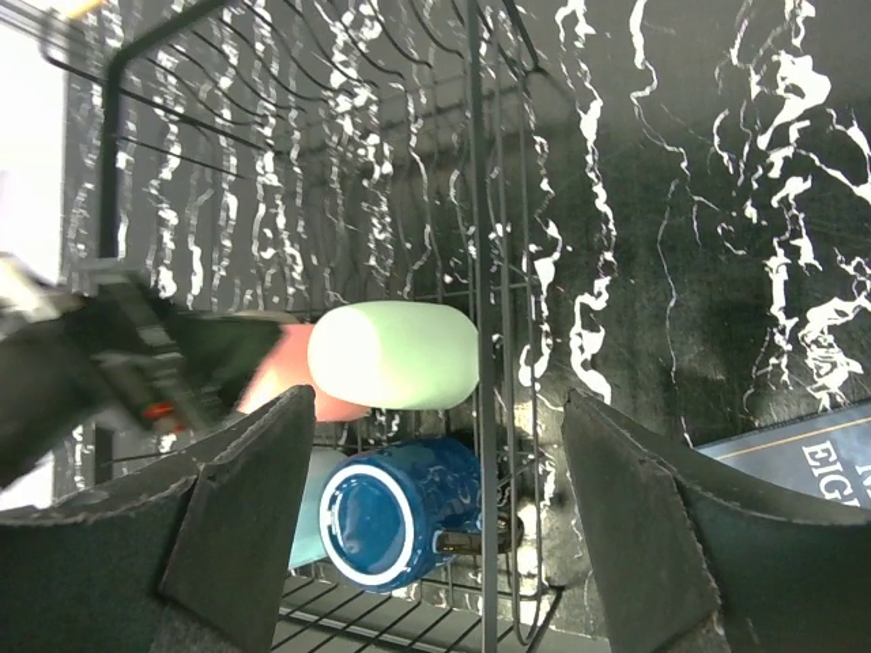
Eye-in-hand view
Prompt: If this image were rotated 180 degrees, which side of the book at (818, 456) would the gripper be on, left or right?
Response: right

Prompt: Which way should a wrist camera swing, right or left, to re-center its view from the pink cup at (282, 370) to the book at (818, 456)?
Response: right

